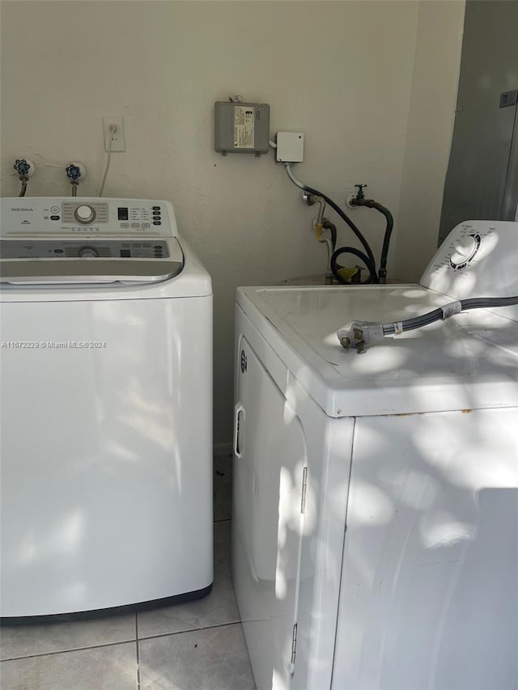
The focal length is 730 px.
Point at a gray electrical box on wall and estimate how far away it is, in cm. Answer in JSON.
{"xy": [241, 128], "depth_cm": 223.2}
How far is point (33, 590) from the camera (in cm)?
181.9
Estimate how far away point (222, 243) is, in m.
2.381
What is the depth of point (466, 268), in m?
1.716
